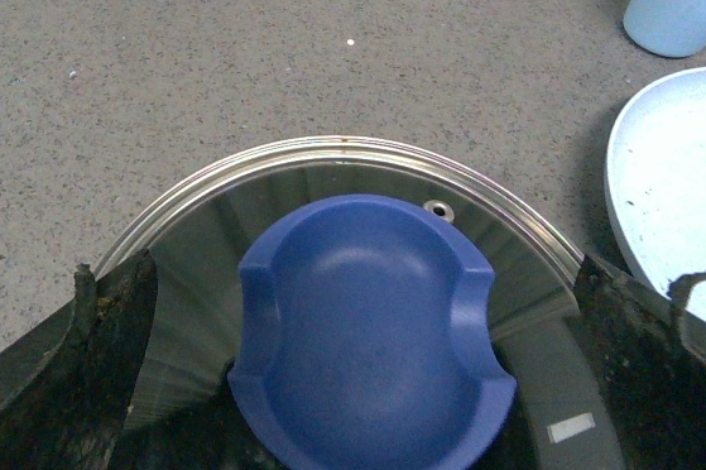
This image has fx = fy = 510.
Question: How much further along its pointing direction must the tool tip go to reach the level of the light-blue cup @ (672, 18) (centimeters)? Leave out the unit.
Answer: 26.1

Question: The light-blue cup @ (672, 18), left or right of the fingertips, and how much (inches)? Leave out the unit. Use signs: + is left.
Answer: -8.9

